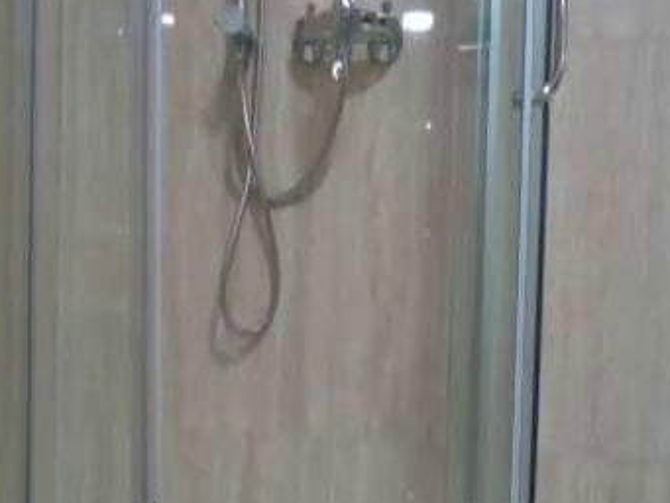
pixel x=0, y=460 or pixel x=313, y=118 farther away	pixel x=313, y=118
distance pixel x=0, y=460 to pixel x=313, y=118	75.0 centimetres
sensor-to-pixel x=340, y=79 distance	107.8 centimetres
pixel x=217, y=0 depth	109.0 centimetres
